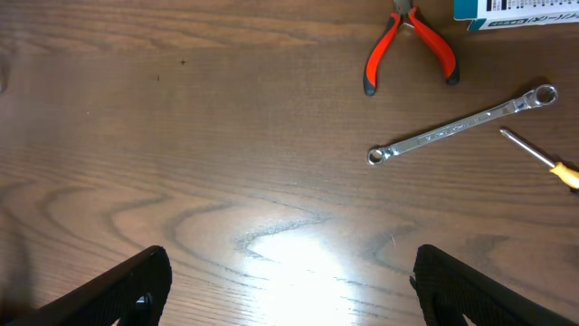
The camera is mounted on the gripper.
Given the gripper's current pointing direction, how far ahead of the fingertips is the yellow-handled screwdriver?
approx. 15.2 cm
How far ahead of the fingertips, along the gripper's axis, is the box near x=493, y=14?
approx. 20.6 cm
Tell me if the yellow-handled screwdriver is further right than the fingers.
yes
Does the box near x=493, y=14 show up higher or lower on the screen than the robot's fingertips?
higher
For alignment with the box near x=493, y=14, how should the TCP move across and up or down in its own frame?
right: 17.4 cm / up: 8.3 cm
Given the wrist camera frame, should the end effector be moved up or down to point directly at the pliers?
up
